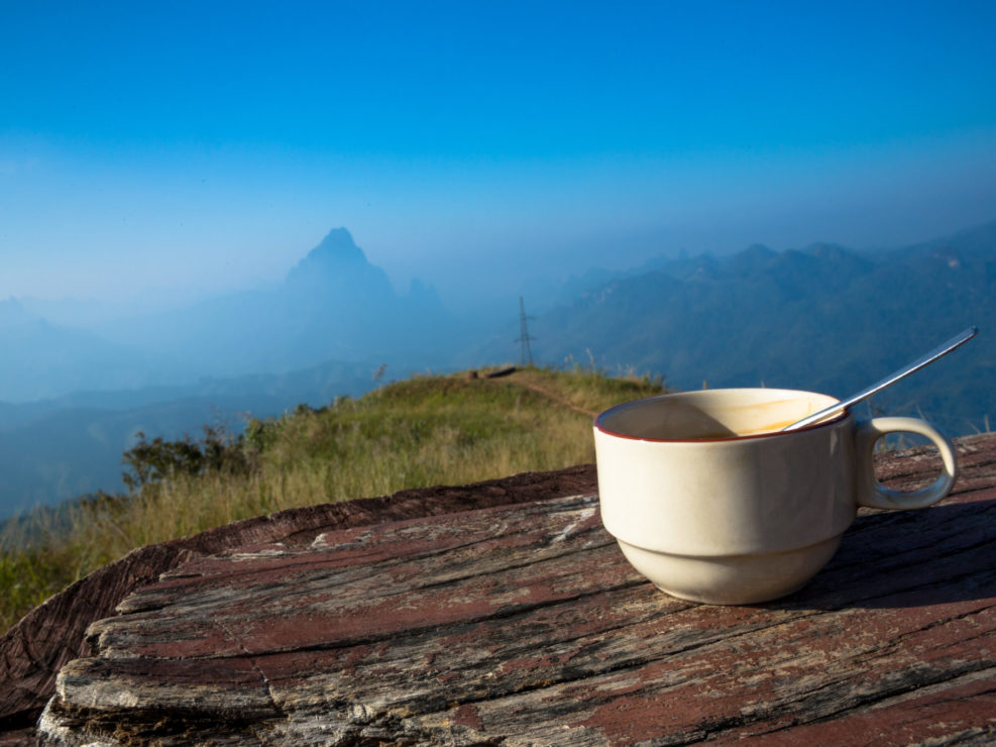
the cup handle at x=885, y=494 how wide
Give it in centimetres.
Something like 3.1 cm.
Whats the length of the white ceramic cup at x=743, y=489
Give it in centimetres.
Approximately 10.9 cm.
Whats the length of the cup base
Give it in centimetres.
About 6.0 cm.
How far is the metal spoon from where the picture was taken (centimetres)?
Roughly 25.0 cm from the viewpoint.
